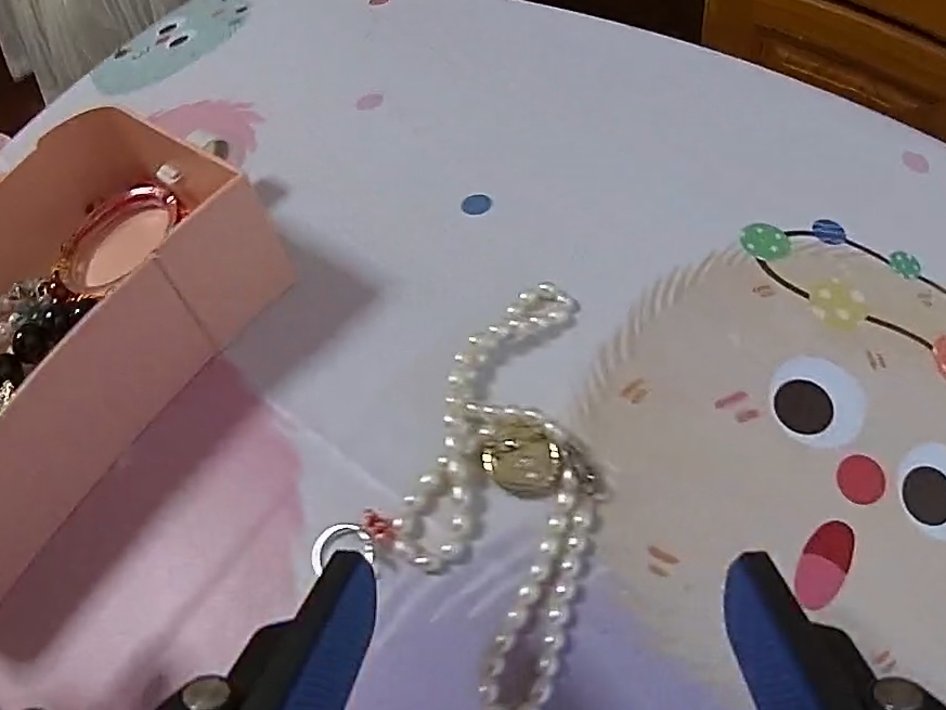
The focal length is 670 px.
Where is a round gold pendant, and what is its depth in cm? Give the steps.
Location: (520, 461)
Opposite edges: (487, 443), (558, 478)
Apparent size = sqrt((558 - 487)**2 + (478 - 443)**2) = 79 px
True size ~ 2.1 cm
Distance = focal length * true size / apparent size = 670 * 2.1 / 79 = 17.8 cm
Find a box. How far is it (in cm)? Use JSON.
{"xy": [219, 270], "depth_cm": 17.9}
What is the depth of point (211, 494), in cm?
17.1
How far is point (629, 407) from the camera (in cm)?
18.1
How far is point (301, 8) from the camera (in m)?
0.328
